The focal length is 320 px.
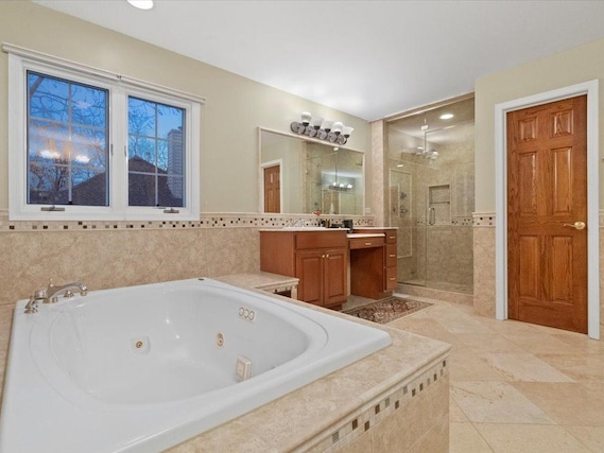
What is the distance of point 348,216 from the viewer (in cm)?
405

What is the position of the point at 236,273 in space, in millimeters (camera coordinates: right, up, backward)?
(-607, -430, -2886)

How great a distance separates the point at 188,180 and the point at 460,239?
3.34 meters

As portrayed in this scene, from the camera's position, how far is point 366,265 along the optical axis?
3.91 metres

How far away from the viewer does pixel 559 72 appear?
2.75 metres

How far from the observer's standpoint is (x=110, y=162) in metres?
2.33

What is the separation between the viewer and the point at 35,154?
2054mm

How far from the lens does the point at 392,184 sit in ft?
14.2

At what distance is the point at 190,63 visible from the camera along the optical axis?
2678 mm

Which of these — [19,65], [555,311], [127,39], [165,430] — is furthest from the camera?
[555,311]

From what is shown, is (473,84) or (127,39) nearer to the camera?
(127,39)

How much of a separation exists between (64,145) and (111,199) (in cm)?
47

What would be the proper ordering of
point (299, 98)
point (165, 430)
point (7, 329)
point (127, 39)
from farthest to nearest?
point (299, 98)
point (127, 39)
point (7, 329)
point (165, 430)

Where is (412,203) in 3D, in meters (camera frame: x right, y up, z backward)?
(1.53, 0.32, -4.40)

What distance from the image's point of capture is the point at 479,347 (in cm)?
241

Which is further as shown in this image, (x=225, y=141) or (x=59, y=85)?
(x=225, y=141)

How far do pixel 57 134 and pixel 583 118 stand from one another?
4.05 metres

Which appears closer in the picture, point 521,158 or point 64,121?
point 64,121

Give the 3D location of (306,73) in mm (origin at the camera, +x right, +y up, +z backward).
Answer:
(38, 1449, -2988)

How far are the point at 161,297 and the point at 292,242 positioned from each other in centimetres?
116

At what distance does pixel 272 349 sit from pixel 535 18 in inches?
112

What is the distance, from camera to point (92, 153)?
2282 millimetres

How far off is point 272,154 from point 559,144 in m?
2.58
